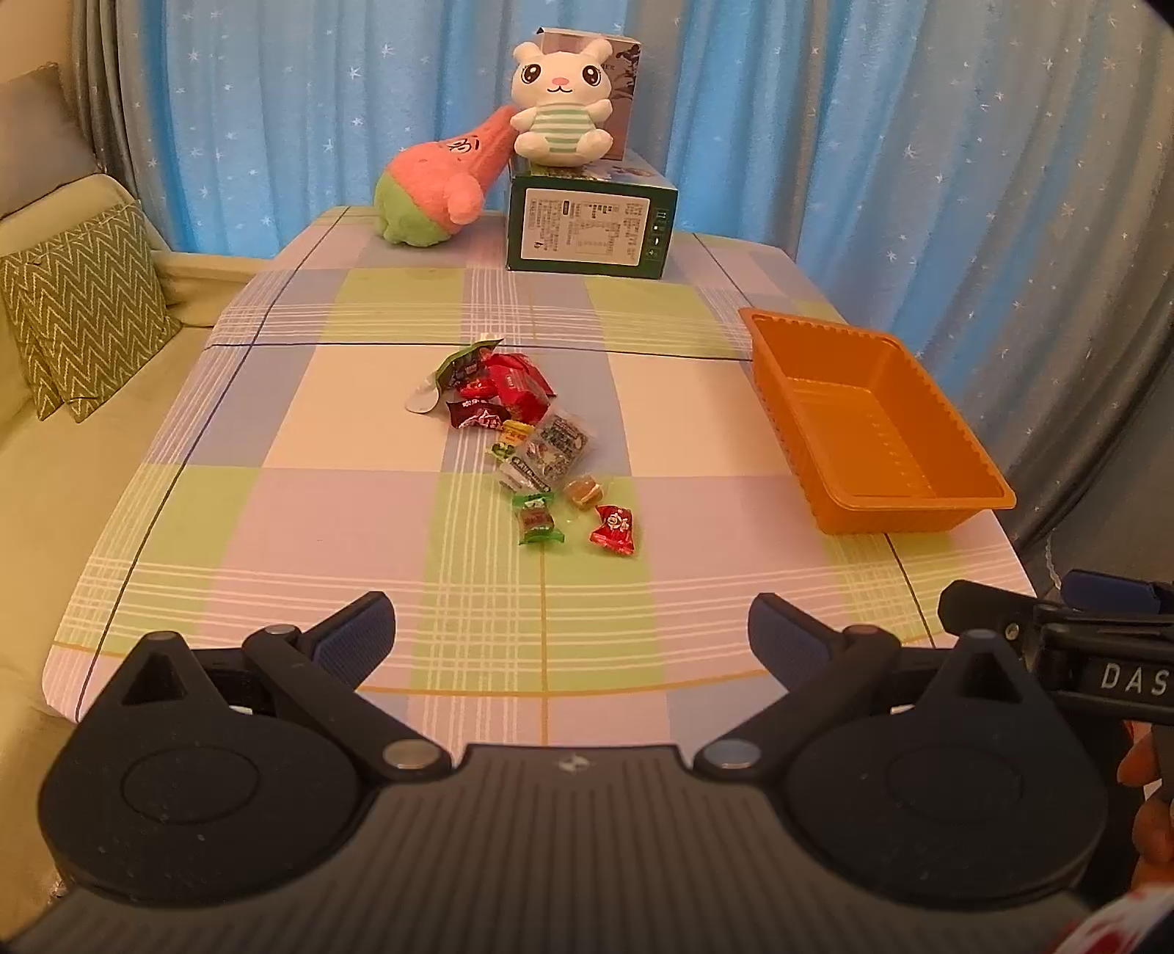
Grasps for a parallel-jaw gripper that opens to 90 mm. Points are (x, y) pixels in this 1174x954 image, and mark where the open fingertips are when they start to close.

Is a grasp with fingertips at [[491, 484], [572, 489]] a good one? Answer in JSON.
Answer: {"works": true}

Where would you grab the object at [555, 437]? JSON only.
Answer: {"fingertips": [[486, 485], [593, 464]]}

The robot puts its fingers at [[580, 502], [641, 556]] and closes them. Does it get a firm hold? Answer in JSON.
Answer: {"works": false, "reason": "slips"}

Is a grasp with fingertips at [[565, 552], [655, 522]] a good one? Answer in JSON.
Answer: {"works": true}

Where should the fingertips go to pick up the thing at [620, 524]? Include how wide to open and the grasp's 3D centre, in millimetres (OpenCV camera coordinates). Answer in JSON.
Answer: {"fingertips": [[584, 525], [646, 543]], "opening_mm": 45, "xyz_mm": [30, 49, 382]}

